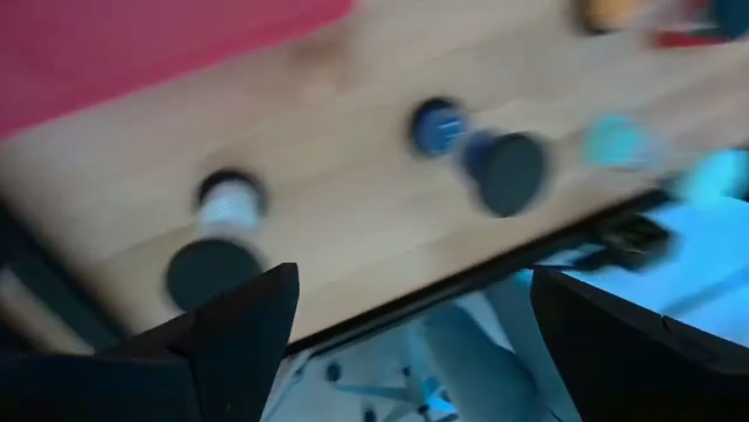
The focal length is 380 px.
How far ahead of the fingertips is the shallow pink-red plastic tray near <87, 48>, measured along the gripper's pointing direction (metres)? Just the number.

0.123

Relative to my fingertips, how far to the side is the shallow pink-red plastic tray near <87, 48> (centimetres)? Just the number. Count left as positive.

+16.7

